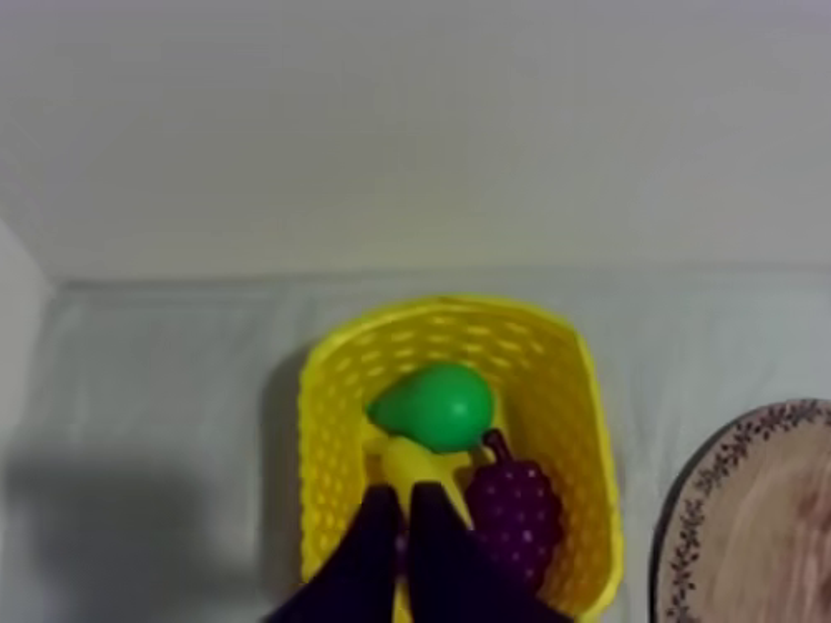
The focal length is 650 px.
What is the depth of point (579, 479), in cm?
39.4
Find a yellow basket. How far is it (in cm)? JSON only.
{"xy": [329, 434], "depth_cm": 41.8}
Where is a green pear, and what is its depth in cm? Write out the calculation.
Location: (433, 406)
Edges: (392, 384), (492, 426)
Size in the image = √((492 − 392)² + (426 − 384)²) = 108 px
Physical size ≈ 7.5 cm
Depth = focal length × physical size ÷ size in the image = 650 × 7.5 ÷ 108 = 45.1 cm
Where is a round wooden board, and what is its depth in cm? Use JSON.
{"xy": [810, 519], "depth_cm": 42.1}
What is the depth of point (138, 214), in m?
0.48
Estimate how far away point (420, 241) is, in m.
0.51
